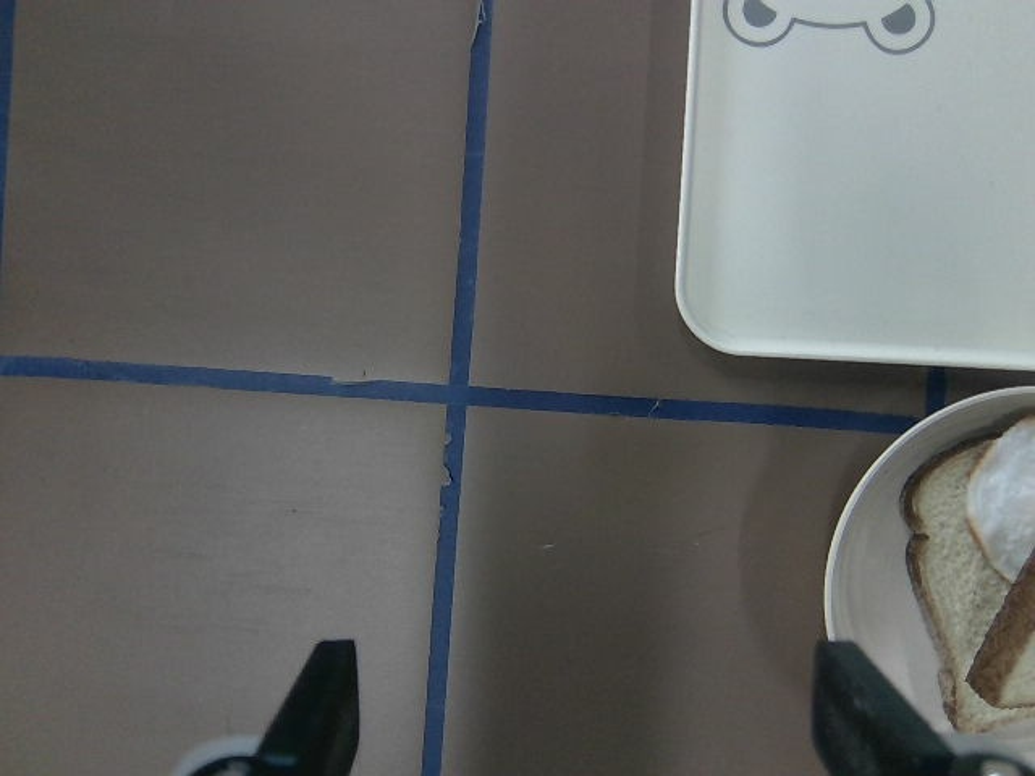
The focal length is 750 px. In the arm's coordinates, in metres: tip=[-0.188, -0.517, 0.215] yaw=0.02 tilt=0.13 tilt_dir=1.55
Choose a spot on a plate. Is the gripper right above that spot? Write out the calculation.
Plate: pixel (870, 607)
Where the gripper would land: (548, 510)
Error right in the picture: about 0.159 m
Error up in the picture: about -0.050 m
Picture right, in the arm's axes = (cos(yaw), sin(yaw)) = (cos(0.02), sin(0.02)) = (1.000, 0.020)
Picture up, in the arm's axes = (-sin(yaw), cos(yaw)) = (-0.020, 1.000)
Move = error right * picture right + error up * picture up = 0.159 * (1.000, 0.020) + (-0.050) * (-0.020, 1.000) = (0.160, -0.047) m
Goal = tip + move = (-0.188, -0.517) + (0.160, -0.047) = (-0.028, -0.564) m
Distance to move = sqrt(0.160^2 + (-0.047)^2) = 0.167 m
Lined up (within 0.02 m)? 0.167 >= 0.02, so no
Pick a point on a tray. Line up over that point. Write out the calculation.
Tray: pixel (857, 202)
Where the gripper would land: (548, 510)
Error right in the picture: about 0.157 m
Error up in the picture: about 0.151 m
Picture right, in the arm's axes = (cos(yaw), sin(yaw)) = (cos(0.02), sin(0.02)) = (1.000, 0.020)
Picture up, in the arm's axes = (-sin(yaw), cos(yaw)) = (-0.020, 1.000)
Move = error right * picture right + error up * picture up = 0.157 * (1.000, 0.020) + 0.151 * (-0.020, 1.000) = (0.154, 0.154) m
Goal = tip + move = (-0.188, -0.517) + (0.154, 0.154) = (-0.034, -0.363) m
Distance to move = sqrt(0.154^2 + 0.154^2) = 0.218 m
Lined up already (within 0.02 m)? 0.218 >= 0.02, so no
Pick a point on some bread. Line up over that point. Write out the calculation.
Bread: pixel (961, 594)
Where the gripper would land: (548, 510)
Error right in the picture: about 0.197 m
Error up in the picture: about -0.042 m
Picture right, in the arm's axes = (cos(yaw), sin(yaw)) = (cos(0.02), sin(0.02)) = (1.000, 0.020)
Picture up, in the arm's axes = (-sin(yaw), cos(yaw)) = (-0.020, 1.000)
Move = error right * picture right + error up * picture up = 0.197 * (1.000, 0.020) + (-0.042) * (-0.020, 1.000) = (0.198, -0.038) m
Goal = tip + move = (-0.188, -0.517) + (0.198, -0.038) = (0.010, -0.555) m
Distance to move = sqrt(0.198^2 + (-0.038)^2) = 0.202 m
Lined up already (within 0.02 m)? 0.202 >= 0.02, so no
